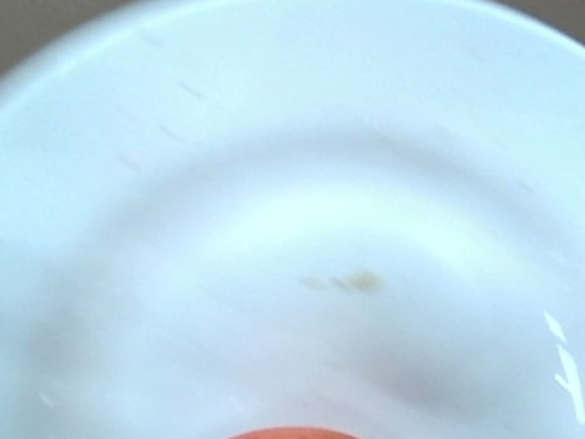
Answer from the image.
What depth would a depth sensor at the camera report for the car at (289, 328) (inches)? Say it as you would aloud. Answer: car not found
Find a plate and give the pixel. Answer: (329, 194)
